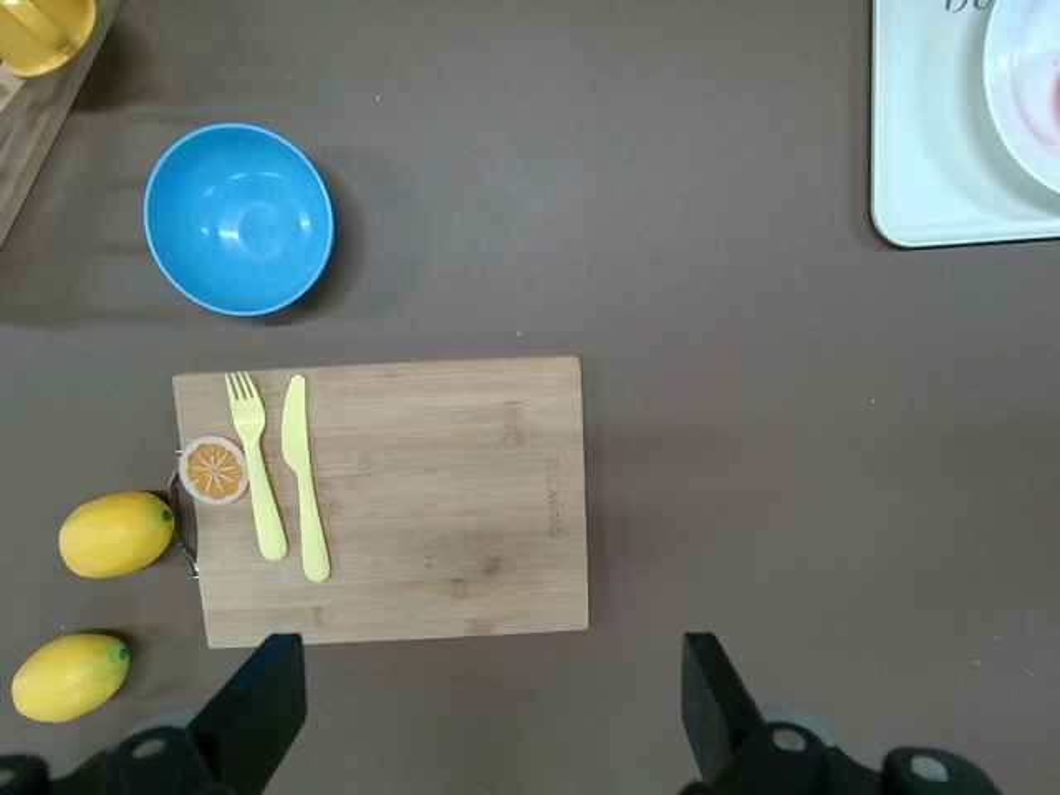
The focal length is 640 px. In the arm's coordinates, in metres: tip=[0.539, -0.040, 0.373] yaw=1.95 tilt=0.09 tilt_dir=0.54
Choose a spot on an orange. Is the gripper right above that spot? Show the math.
Orange: pixel (211, 467)
Where the gripper would land: (515, 400)
Error right in the picture ≈ -0.251 m
Error up in the picture ≈ -0.049 m
Picture right, in the arm's axes = (cos(yaw), sin(yaw)) = (cos(1.95), sin(1.95)) = (-0.370, 0.929)
Picture up, in the arm's axes = (-sin(yaw), cos(yaw)) = (-0.929, -0.370)
Move = error right × picture right + error up × picture up = -0.251 × (-0.370, 0.929) + (-0.049) × (-0.929, -0.370) = (0.138, -0.215) m
New position = tip + move = (0.539, -0.040) + (0.138, -0.215) = (0.677, -0.255) m
Length of the move = √(0.138² + (-0.215)²) = 0.255 m
Lined up (within 0.02 m)? 0.255 ≥ 0.02, so no
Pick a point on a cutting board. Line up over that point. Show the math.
Cutting board: pixel (451, 462)
Where the gripper would land: (515, 400)
Error right in the picture ≈ -0.055 m
Error up in the picture ≈ -0.050 m
Picture right, in the arm's axes = (cos(yaw), sin(yaw)) = (cos(1.95), sin(1.95)) = (-0.370, 0.929)
Picture up, in the arm's axes = (-sin(yaw), cos(yaw)) = (-0.929, -0.370)
Move = error right × picture right + error up × picture up = -0.055 × (-0.370, 0.929) + (-0.050) × (-0.929, -0.370) = (0.067, -0.033) m
New position = tip + move = (0.539, -0.040) + (0.067, -0.033) = (0.606, -0.073) m
Length of the move = √(0.067² + (-0.033)²) = 0.075 m
Already lined up (within 0.02 m)? 0.075 ≥ 0.02, so no
